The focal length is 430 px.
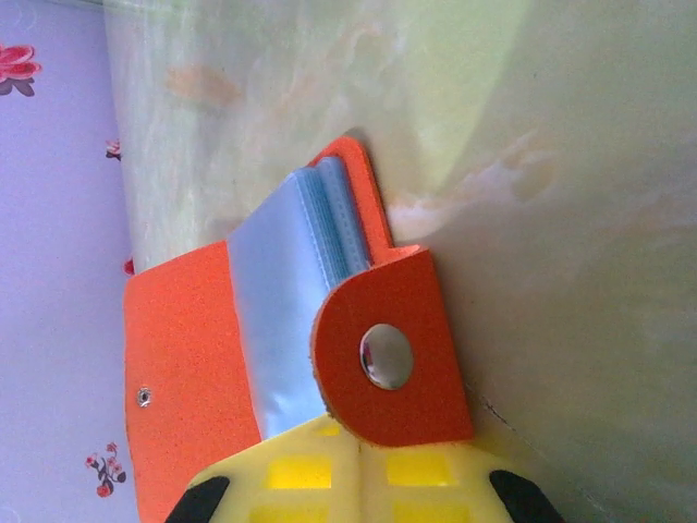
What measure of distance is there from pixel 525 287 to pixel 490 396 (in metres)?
0.02

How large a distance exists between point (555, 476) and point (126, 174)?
0.56m

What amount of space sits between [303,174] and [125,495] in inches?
26.49

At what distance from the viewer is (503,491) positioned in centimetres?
5.9

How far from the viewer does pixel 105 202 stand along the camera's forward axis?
2.016 ft

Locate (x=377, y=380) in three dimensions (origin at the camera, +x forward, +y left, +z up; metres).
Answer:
(0.068, -0.004, -0.019)

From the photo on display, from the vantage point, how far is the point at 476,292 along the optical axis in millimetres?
75

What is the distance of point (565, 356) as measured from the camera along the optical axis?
6.2 centimetres

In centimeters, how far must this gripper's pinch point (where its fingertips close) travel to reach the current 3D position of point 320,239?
4.3

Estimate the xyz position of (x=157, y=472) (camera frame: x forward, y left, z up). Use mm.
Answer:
(163, 76, -82)

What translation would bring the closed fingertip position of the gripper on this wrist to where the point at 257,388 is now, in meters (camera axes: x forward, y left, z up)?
(0.048, 0.033, -0.006)

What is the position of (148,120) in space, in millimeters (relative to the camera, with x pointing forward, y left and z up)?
(346, 167, 116)

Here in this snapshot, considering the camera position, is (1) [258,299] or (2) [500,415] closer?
(2) [500,415]

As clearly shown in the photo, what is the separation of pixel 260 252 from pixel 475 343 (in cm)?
7.4

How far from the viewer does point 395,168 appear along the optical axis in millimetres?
91

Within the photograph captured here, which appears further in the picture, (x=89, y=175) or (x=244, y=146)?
(x=89, y=175)

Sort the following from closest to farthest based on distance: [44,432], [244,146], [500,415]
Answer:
[500,415], [244,146], [44,432]

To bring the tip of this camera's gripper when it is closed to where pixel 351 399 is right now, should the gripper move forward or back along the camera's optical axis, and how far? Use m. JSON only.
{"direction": "back", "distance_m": 0.027}

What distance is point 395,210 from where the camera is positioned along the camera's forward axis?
0.09 meters

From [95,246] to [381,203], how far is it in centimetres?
63.0

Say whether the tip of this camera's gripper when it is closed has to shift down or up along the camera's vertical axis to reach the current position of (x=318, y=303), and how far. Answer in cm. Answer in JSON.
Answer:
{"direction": "up", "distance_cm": 2.7}

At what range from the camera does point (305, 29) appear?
0.12 metres

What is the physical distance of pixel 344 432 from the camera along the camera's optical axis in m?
0.08

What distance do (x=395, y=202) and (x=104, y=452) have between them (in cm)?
66.5

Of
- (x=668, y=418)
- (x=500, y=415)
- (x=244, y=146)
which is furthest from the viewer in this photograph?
(x=244, y=146)

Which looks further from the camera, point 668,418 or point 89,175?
point 89,175

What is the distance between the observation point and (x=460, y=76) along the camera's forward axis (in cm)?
7.4
